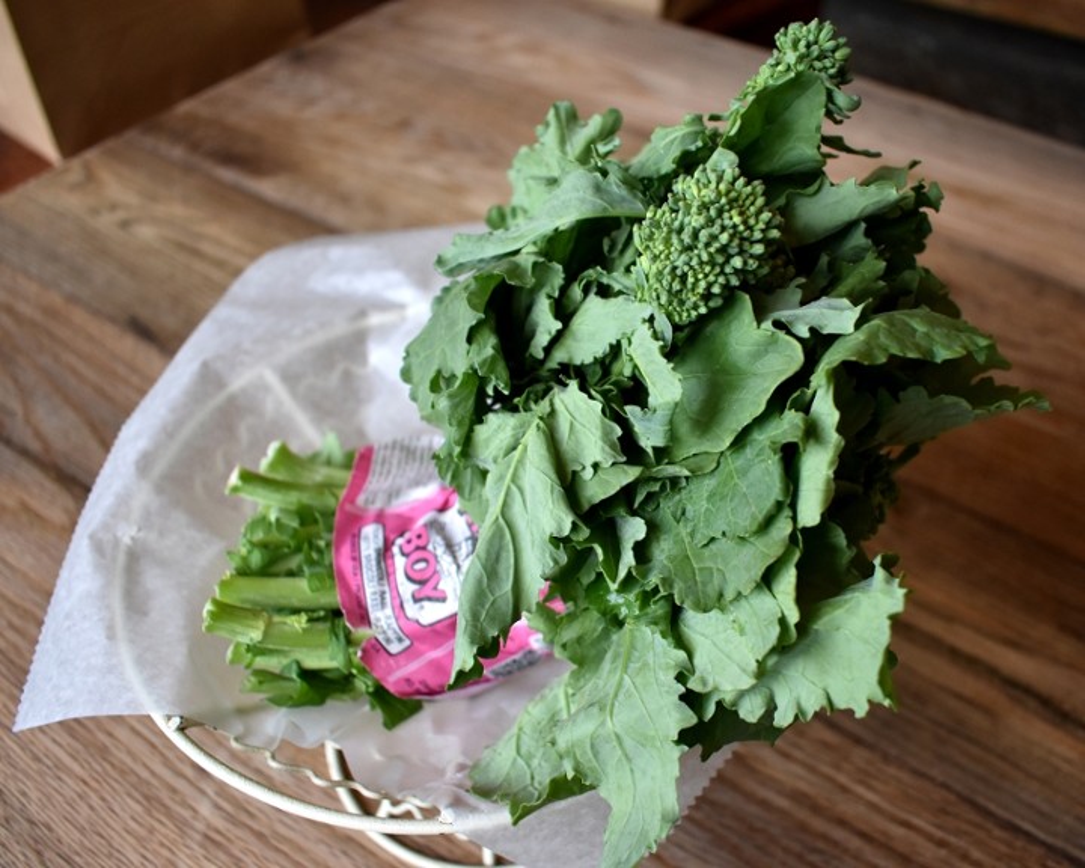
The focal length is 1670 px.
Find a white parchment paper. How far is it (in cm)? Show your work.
Pixel: (184, 535)
Opposite edges: (220, 300), (365, 782)
Size in the image = √((365 - 220)² + (782 - 300)²) = 503 px
True size ≈ 18.9 cm
Distance from the camera = focal length × true size / size in the image = 1670 × 18.9 / 503 = 62.7 cm
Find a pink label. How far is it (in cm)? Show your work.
Pixel: (412, 573)
Opposite edges: (372, 446), (445, 690)
Size in the image = √((445 - 372)² + (690 - 446)²) = 255 px
True size ≈ 9.1 cm
Distance from the camera = focal length × true size / size in the image = 1670 × 9.1 / 255 = 59.6 cm
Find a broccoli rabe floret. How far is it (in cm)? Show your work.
Pixel: (704, 241)
Opposite edges: (651, 305), (757, 181)
Size in the image = √((757 - 651)² + (305 - 181)²) = 163 px
True size ≈ 4.7 cm
Distance from the camera = focal length × true size / size in the image = 1670 × 4.7 / 163 = 48.2 cm
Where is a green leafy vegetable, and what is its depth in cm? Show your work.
Pixel: (692, 431)
Opposite edges: (608, 865), (788, 27)
Size in the image = √((788 - 608)² + (865 - 27)²) = 857 px
True size ≈ 26.1 cm
Distance from the camera = focal length × true size / size in the image = 1670 × 26.1 / 857 = 50.9 cm
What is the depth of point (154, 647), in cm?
58.8
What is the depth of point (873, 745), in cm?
60.7
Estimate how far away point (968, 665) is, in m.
0.628
